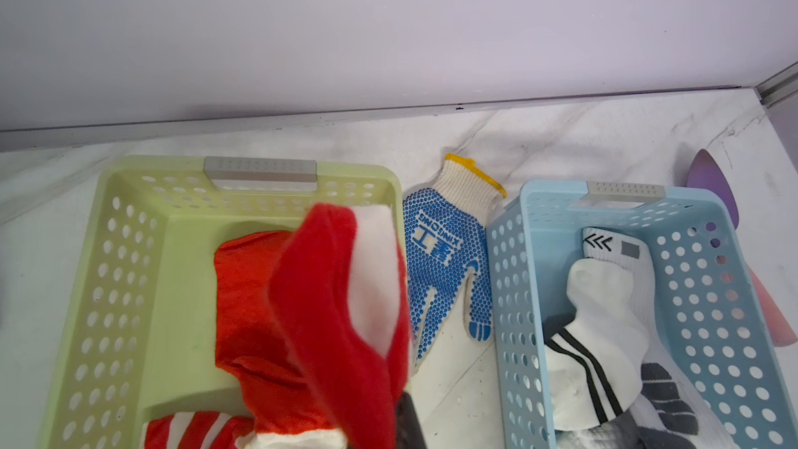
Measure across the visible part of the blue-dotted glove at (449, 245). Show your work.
True size: about 16.1 cm
Edges: (441, 325), (459, 156)
Size in pixels = sqrt((459 - 441)^2 + (325 - 156)^2) = 170 px
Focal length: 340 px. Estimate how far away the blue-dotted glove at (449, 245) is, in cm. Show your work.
Depth = focal length * true size / size in pixels = 340 * 16.1 / 170 = 32.2 cm
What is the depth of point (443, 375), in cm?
30.7
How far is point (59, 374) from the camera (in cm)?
19.5
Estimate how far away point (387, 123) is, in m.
0.371
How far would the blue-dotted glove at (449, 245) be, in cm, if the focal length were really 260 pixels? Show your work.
Depth = focal length * true size / size in pixels = 260 * 16.1 / 170 = 24.6 cm
